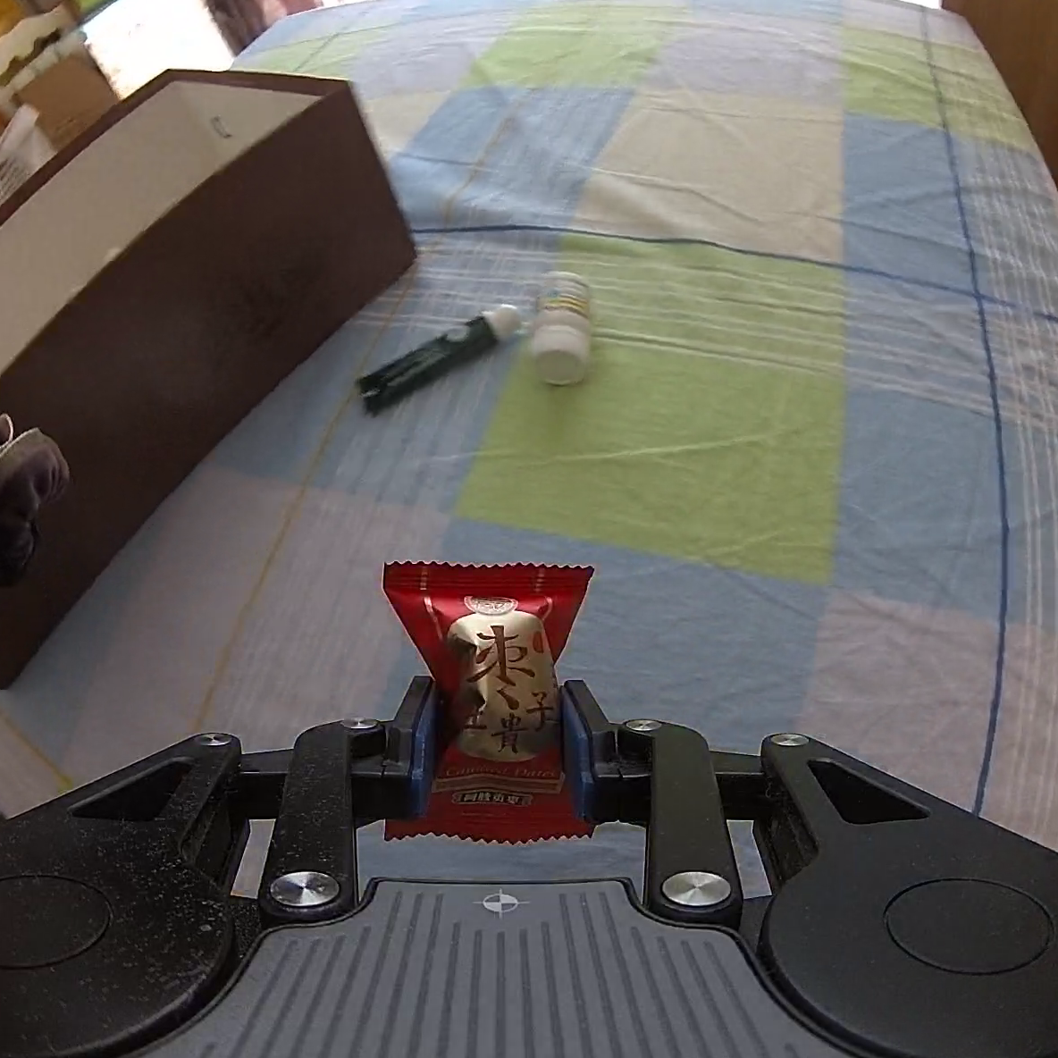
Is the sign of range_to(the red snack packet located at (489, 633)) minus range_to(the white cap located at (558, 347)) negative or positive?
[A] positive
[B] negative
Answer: [B] negative
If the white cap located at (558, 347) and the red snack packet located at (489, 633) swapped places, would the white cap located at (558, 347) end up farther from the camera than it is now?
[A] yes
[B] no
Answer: [B] no
